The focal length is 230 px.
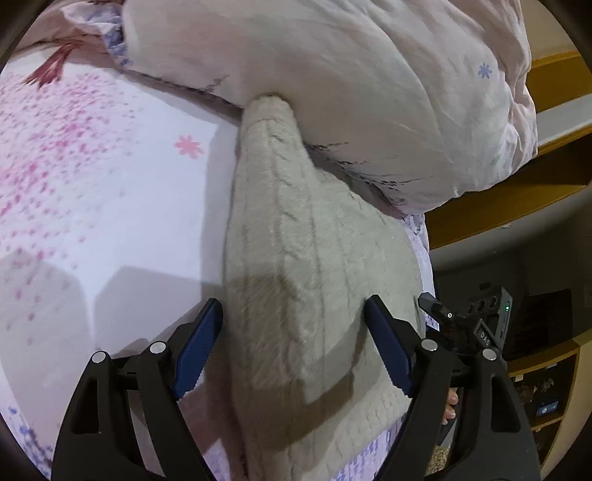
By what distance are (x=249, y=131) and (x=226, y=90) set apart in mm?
45

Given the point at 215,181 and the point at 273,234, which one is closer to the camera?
the point at 273,234

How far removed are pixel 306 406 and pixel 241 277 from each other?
0.217 ft

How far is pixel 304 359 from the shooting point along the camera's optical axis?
0.085 m

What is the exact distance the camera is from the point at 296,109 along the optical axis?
0.490 feet

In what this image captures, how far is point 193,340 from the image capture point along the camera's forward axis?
0.248 ft

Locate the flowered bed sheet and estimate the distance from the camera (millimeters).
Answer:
(111, 177), 88 millimeters

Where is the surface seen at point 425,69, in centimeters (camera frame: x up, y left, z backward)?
(11.9, -9.0, -10.5)

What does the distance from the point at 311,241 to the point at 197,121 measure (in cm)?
11.9

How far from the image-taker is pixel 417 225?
0.449 meters

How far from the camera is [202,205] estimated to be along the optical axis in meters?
0.124

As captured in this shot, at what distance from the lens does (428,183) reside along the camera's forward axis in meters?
0.231

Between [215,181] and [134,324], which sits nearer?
[134,324]

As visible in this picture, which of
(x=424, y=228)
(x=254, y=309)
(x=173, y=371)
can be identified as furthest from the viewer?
(x=424, y=228)

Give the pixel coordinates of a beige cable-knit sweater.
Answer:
[296, 236]

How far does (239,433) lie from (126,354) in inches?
2.97

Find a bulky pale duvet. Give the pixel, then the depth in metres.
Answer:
(370, 81), 0.117 metres

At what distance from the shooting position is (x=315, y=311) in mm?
94

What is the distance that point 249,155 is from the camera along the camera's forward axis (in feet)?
0.397

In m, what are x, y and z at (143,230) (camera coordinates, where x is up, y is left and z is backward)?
(0.006, 0.075, -0.096)
